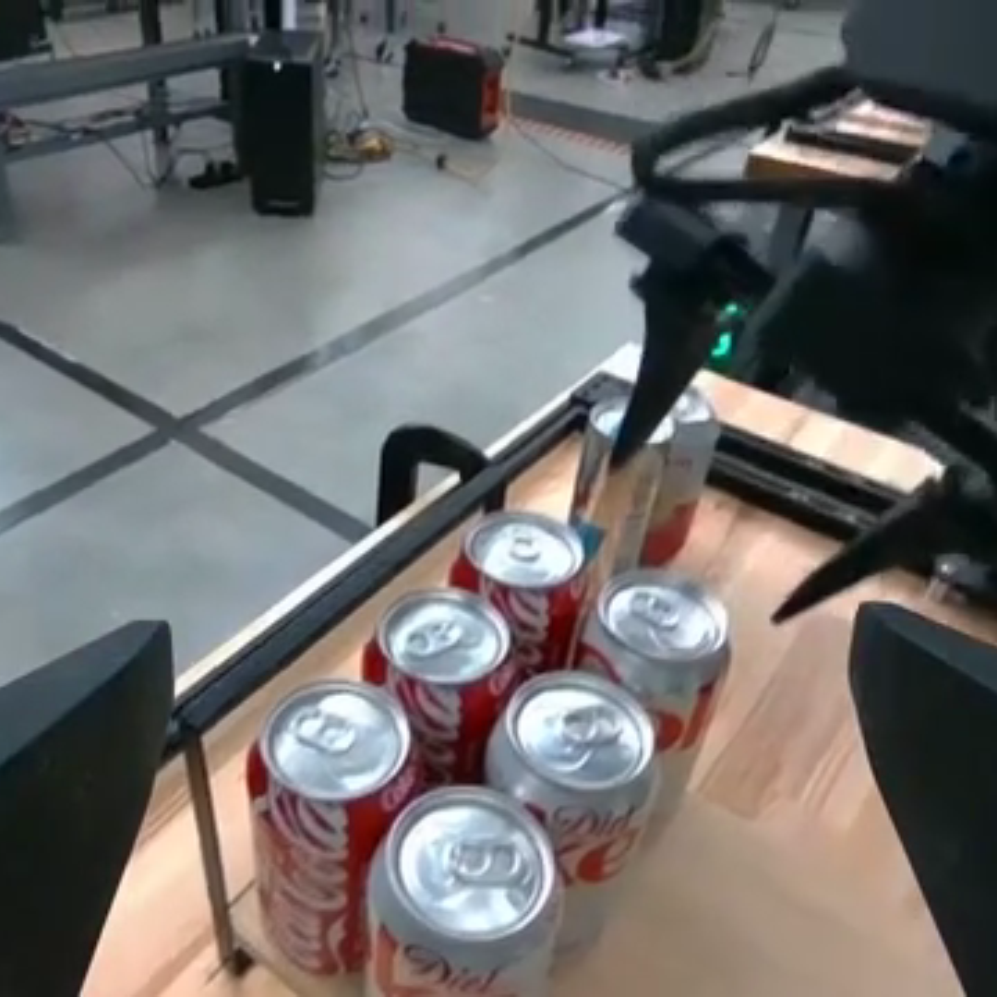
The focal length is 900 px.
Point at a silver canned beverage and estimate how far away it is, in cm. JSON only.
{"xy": [463, 876], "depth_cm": 28.6}
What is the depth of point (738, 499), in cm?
73.9
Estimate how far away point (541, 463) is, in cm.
75.9
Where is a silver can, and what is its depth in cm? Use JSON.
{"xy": [610, 494], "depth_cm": 58.9}
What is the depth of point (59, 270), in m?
3.170
